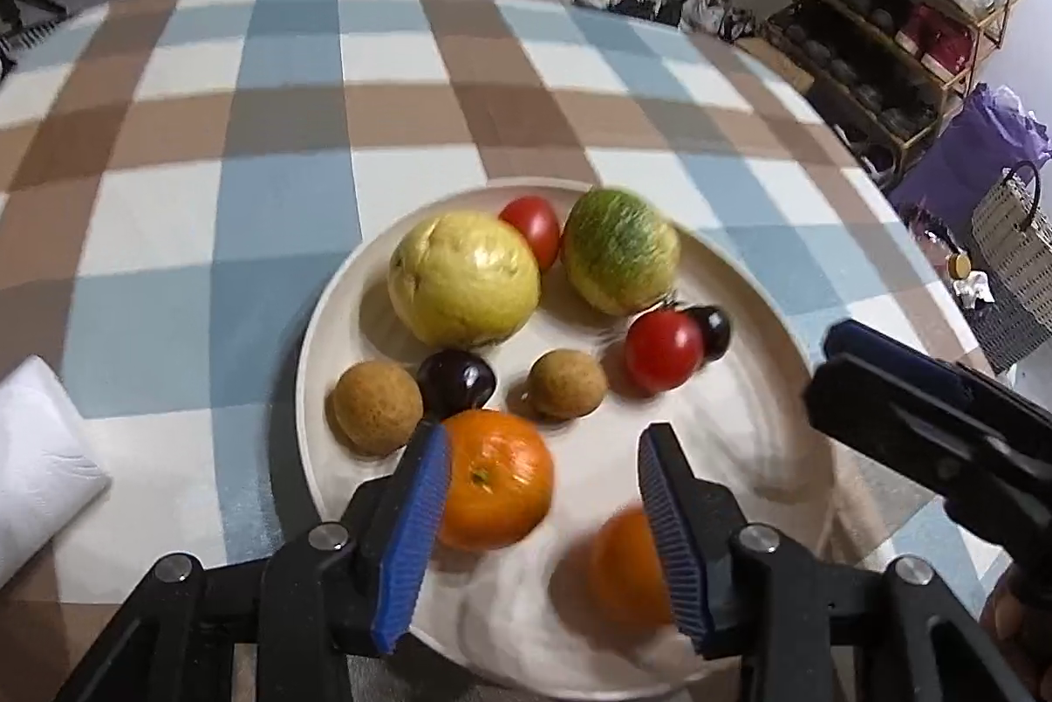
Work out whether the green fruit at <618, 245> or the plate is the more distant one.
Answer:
the green fruit
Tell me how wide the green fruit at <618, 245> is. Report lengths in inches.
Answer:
2.1in
